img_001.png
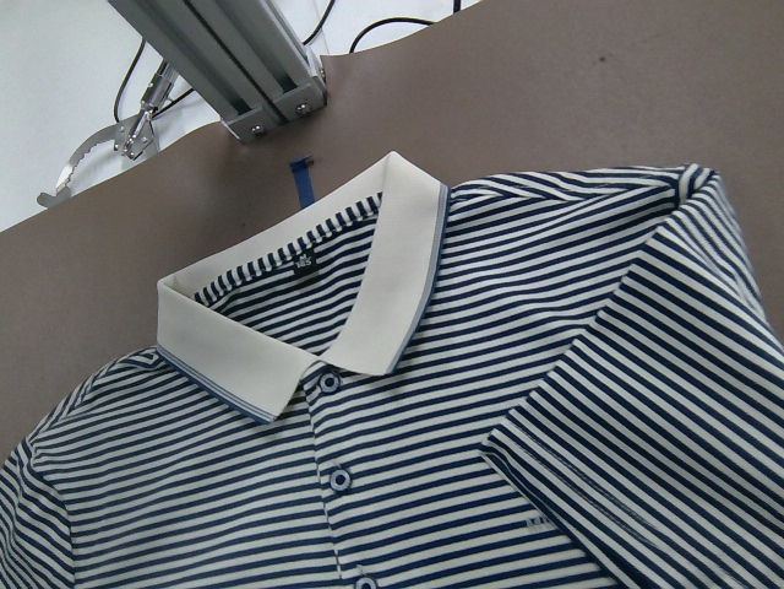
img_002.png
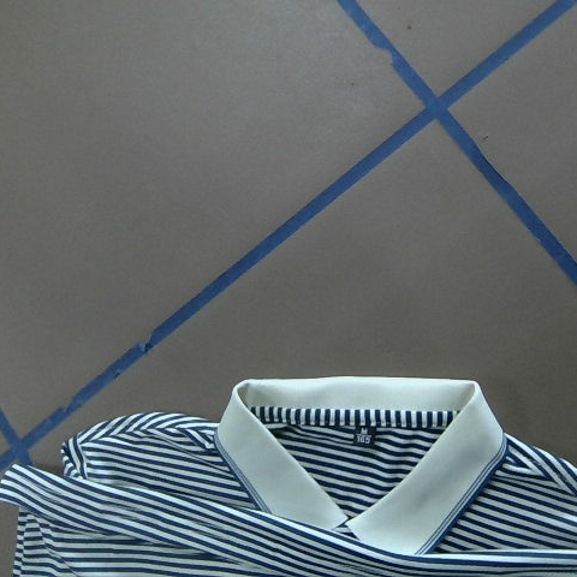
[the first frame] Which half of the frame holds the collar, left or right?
left
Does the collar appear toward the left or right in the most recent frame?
right
